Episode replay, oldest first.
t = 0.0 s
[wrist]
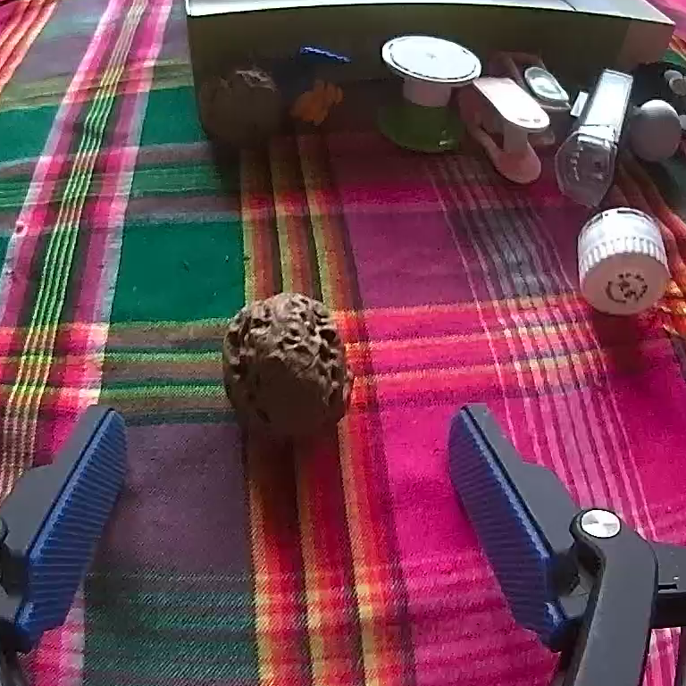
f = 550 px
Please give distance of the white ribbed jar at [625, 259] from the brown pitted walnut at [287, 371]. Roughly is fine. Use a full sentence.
The estimated distance from the brown pitted walnut at [287, 371] to the white ribbed jar at [625, 259] is 0.10 m.
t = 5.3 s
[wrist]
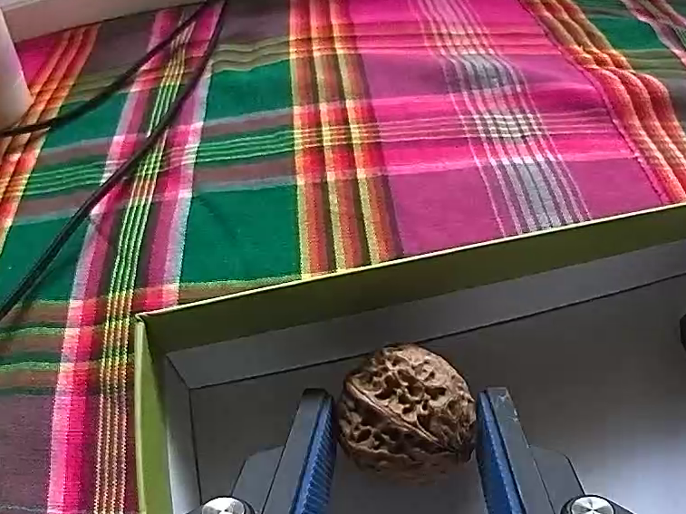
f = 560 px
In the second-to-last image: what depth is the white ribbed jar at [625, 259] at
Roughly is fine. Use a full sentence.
From where the picture was taken, the white ribbed jar at [625, 259] is about 0.13 m away.
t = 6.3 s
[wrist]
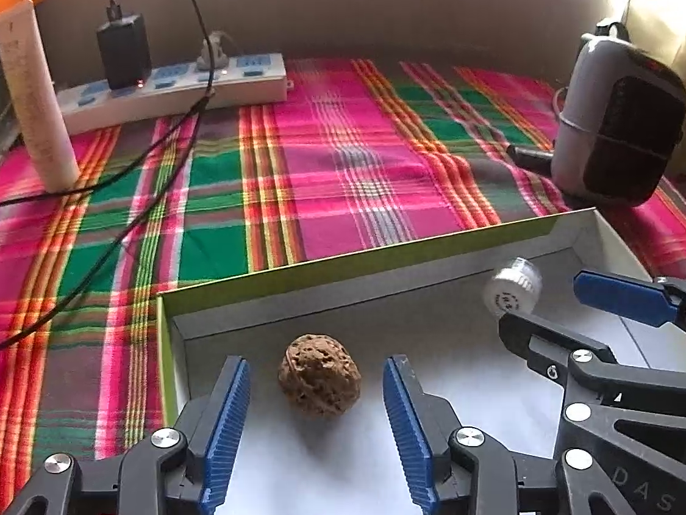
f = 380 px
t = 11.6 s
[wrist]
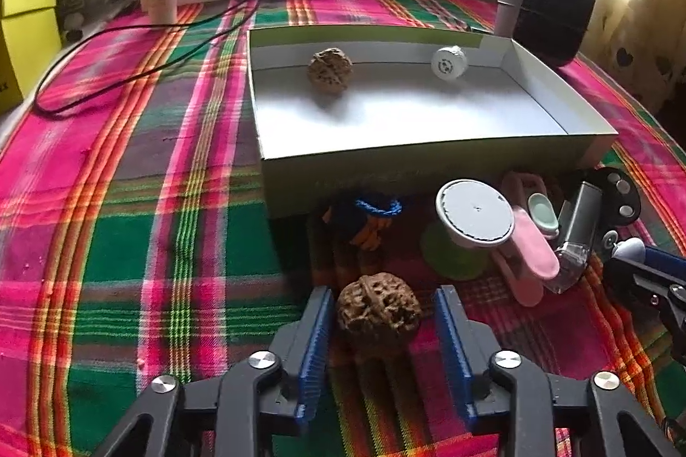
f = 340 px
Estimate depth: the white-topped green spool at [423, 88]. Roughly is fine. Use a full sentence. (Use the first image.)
In camera coordinates, the white-topped green spool at [423, 88] has a depth of 0.17 m.
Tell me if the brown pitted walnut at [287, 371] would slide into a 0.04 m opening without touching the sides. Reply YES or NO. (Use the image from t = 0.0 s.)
YES
